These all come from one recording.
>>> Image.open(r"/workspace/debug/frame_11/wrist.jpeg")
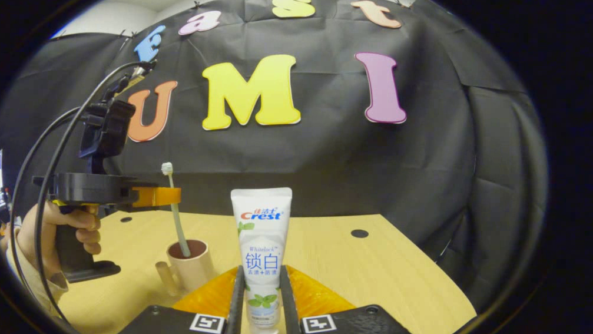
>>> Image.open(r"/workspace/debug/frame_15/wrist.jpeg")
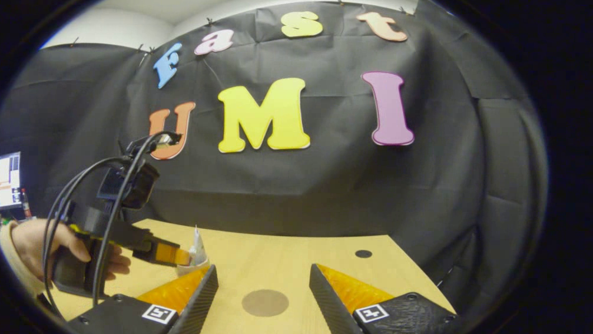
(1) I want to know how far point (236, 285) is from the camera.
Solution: 13 in
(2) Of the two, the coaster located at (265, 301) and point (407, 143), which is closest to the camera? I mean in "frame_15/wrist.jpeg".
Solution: the coaster located at (265, 301)
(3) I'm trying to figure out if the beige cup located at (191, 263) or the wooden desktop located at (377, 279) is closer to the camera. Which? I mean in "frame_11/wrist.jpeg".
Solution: the beige cup
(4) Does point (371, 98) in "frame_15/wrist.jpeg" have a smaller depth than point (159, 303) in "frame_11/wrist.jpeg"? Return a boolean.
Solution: false
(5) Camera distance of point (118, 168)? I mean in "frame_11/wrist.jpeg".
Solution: 25 in
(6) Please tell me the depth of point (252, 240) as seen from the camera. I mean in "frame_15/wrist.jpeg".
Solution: 24 in
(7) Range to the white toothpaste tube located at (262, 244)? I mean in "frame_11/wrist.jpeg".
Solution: 4 in
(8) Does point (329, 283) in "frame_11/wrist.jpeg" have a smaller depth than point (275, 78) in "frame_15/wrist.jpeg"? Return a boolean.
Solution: true
